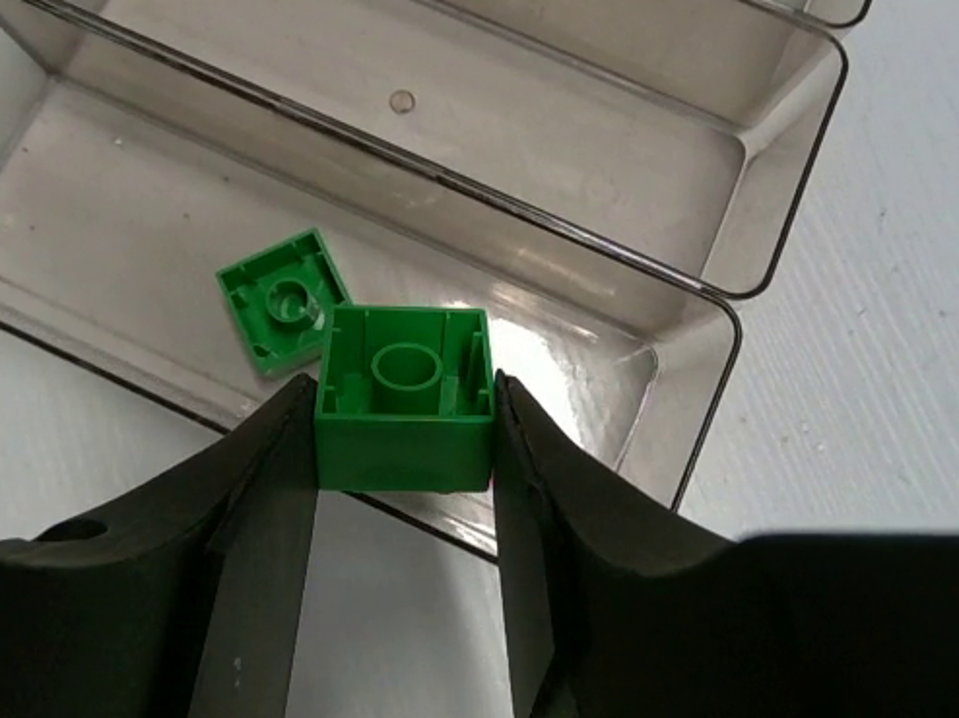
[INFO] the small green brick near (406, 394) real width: 1.2 in.
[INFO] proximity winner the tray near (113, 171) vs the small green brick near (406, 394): The small green brick.
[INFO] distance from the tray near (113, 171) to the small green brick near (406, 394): 6.4 in.
